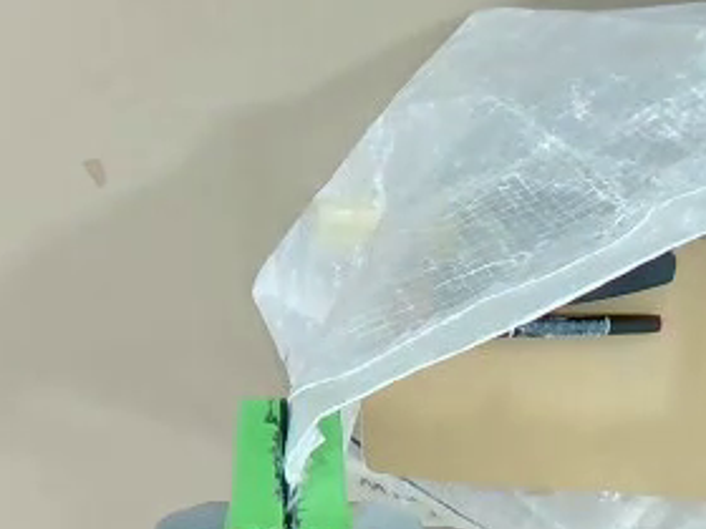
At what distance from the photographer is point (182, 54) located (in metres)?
0.391

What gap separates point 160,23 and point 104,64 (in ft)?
0.100

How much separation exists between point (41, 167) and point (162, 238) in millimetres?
62

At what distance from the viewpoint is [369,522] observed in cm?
12.0

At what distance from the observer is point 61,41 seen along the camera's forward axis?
375mm

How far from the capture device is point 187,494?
415 mm

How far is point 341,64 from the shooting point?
41.1 cm

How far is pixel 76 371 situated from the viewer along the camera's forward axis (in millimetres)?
393

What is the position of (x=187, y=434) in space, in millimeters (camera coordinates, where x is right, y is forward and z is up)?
(-75, 412, -79)

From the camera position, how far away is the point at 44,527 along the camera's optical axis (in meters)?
0.395

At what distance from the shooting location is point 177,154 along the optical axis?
0.396 m

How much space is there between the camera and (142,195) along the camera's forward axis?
0.394 meters

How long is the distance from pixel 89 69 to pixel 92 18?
2.2 cm

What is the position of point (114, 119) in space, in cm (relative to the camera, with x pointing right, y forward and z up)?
(-10.4, 38.6, 6.3)

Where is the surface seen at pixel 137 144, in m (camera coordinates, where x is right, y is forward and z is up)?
(-0.094, 0.391, 0.052)

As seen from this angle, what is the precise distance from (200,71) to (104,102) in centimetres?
4.5
